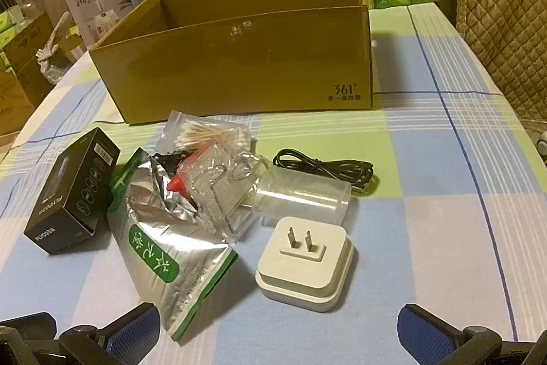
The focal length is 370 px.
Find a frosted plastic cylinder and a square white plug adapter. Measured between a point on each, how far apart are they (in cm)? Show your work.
Frosted plastic cylinder: pixel (286, 191), depth ≈ 30.2 cm
Square white plug adapter: pixel (305, 260), depth ≈ 25.7 cm
Gap in the image plane ≈ 5.3 cm
Depth gap = 30.2 - 25.7 = 4.5 cm
Distance = √(gap in the image plane² + depth gap²) = √(5.3² + 4.5²) = 7.0 cm
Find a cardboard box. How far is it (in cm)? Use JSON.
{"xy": [281, 38], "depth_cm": 34.2}
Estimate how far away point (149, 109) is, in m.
0.442
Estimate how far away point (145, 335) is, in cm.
11.0
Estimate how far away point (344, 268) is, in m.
0.261
